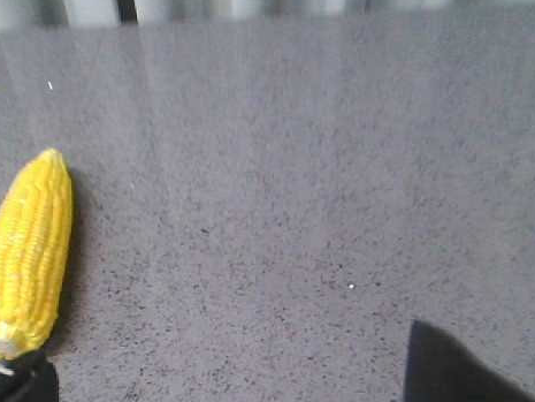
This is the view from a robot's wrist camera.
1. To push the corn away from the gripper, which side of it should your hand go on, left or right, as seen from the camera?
right
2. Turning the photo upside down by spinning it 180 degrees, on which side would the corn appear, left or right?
right
